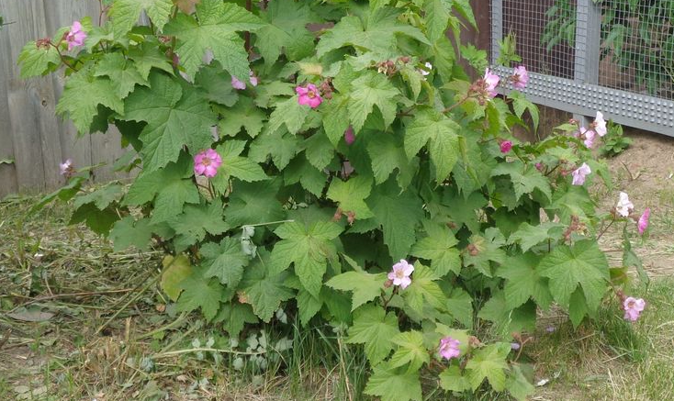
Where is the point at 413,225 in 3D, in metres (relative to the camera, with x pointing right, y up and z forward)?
(0.20, -0.07, 2.71)

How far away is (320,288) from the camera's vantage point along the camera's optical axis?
2.65 meters

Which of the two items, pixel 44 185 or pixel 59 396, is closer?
pixel 59 396

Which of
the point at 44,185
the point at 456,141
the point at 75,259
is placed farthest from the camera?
the point at 44,185

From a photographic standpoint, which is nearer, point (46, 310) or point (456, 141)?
point (456, 141)

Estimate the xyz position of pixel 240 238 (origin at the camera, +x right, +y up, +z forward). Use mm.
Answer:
(-265, -102, 2783)

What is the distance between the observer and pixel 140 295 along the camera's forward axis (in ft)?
10.6

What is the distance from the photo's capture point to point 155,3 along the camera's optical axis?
258cm

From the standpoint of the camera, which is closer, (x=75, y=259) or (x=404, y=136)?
(x=404, y=136)

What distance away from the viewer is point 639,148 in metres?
5.13

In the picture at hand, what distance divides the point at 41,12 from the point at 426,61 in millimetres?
2073

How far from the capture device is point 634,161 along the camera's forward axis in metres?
5.04

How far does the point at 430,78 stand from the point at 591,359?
0.93 m

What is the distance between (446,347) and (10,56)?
2576mm

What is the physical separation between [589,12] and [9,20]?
2855 mm

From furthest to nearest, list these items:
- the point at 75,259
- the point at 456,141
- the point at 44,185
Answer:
1. the point at 44,185
2. the point at 75,259
3. the point at 456,141

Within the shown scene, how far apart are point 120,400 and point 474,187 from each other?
111cm

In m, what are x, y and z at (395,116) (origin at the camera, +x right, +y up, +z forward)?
(0.15, 0.21, 2.54)

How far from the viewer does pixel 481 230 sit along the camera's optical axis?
2993 mm

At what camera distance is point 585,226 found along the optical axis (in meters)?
2.66

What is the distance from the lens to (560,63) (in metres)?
5.43

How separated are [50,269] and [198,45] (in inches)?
50.0

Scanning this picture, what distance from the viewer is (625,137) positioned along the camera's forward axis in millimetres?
5218
